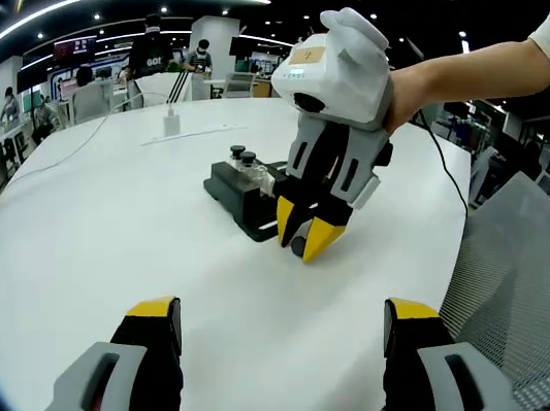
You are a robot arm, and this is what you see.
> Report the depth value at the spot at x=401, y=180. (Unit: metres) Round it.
Roughly 0.41 m.
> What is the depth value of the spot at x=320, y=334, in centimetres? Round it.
14 cm from the camera.
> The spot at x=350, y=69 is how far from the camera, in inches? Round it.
Estimated at 4 in.
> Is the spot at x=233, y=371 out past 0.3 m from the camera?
no
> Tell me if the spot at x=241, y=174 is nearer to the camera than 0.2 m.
no
